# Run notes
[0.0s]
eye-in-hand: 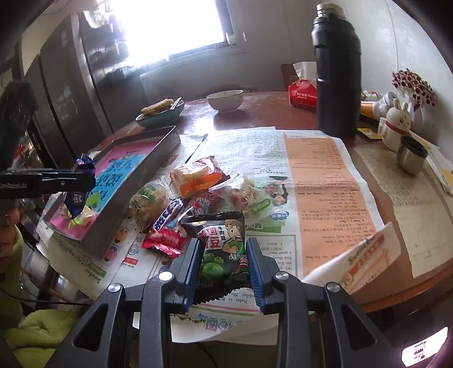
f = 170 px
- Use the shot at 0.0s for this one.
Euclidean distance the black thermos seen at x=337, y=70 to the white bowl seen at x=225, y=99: 12.3 inches
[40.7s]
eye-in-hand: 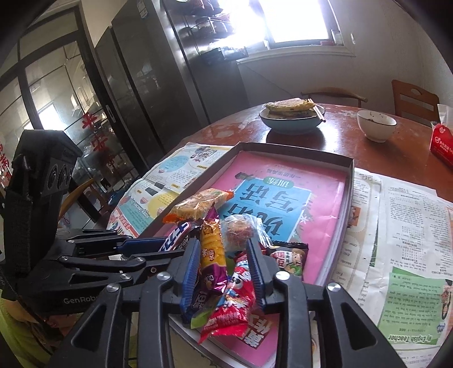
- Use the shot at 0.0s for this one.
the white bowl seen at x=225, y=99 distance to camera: 17.1 inches
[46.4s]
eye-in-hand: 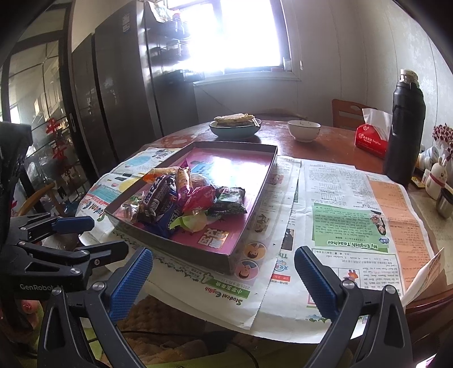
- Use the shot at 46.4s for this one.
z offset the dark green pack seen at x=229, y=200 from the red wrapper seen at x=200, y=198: 2.5 inches
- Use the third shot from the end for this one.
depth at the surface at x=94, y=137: 34.1 inches
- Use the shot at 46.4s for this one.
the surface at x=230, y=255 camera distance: 6.2 inches
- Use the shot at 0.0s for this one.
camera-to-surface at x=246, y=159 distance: 10.7 inches
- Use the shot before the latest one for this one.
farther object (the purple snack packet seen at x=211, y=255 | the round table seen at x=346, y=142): the round table
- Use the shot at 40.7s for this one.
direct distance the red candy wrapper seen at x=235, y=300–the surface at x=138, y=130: 61.1 inches
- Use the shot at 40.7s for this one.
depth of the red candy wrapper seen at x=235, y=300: 3.8 inches
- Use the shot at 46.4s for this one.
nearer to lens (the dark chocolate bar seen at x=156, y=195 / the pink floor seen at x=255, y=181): the dark chocolate bar
